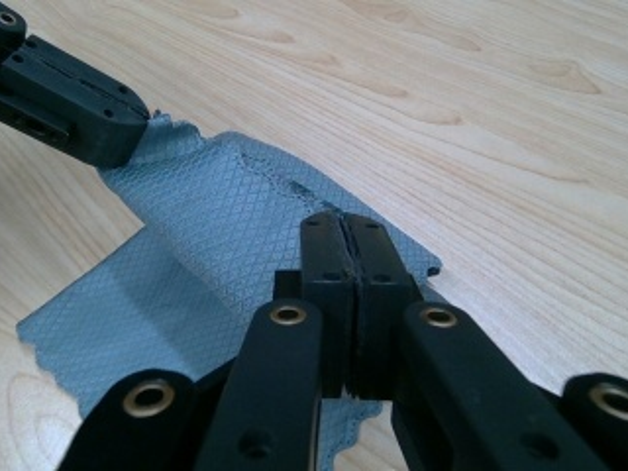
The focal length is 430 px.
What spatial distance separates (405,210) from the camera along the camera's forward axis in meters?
0.195

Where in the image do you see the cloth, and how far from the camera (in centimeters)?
[212, 226], 11.4 centimeters

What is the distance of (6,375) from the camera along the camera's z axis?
164mm

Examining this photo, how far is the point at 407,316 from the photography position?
72mm

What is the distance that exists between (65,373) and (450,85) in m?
0.231

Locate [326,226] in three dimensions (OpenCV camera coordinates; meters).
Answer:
(0.003, -0.002, 0.096)

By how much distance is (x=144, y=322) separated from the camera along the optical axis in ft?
0.563

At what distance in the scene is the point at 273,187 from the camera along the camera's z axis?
11.8cm

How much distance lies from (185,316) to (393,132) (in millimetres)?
135

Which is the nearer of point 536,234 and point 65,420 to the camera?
point 65,420

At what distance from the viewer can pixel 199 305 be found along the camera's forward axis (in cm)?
17.2

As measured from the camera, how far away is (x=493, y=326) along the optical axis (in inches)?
6.46

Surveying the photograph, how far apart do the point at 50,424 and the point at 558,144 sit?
0.825ft

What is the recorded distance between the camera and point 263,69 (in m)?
0.253

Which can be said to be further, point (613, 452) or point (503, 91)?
point (503, 91)

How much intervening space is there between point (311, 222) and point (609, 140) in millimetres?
188

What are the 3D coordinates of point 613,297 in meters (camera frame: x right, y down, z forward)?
(0.116, 0.024, 0.168)

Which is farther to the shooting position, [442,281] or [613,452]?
[442,281]
